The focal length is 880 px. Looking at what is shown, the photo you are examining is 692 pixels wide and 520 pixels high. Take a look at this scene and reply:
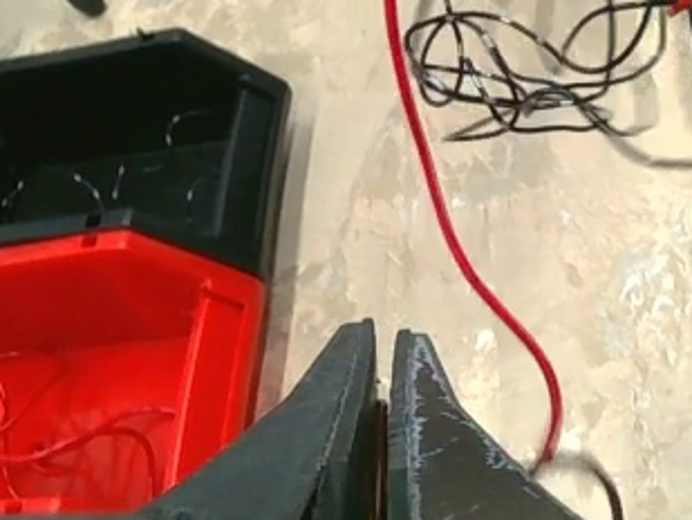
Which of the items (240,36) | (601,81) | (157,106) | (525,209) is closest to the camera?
(525,209)

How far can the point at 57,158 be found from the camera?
501 millimetres

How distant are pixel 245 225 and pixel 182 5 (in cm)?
23.3

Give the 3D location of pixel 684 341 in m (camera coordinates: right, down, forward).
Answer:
(0.140, 0.034, 0.352)

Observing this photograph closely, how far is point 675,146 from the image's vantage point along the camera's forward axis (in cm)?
40.3

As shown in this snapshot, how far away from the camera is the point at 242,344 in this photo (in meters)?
0.39

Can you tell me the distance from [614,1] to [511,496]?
0.44 metres

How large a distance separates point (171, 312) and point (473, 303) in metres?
0.14

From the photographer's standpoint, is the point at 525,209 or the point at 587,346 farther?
the point at 525,209

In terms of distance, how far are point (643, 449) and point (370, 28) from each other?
29.3 centimetres

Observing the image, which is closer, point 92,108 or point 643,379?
point 643,379

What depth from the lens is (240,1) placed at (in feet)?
1.84

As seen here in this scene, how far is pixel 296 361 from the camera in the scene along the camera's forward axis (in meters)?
0.41

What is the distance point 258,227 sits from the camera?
416 millimetres

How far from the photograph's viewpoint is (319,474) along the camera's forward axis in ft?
0.29

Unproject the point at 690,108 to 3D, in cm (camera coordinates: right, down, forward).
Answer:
(17.0, -7.4, 41.2)

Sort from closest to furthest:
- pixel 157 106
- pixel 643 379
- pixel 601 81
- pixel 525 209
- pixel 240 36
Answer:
pixel 643 379 < pixel 525 209 < pixel 601 81 < pixel 157 106 < pixel 240 36

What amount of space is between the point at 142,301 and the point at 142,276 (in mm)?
20

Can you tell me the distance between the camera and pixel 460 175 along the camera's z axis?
433 millimetres

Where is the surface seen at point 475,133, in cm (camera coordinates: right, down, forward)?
(6.7, -6.5, 44.4)

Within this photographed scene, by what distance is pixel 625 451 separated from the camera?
33.7 centimetres

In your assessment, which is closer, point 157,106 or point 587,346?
point 587,346

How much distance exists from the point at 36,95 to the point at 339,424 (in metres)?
0.41
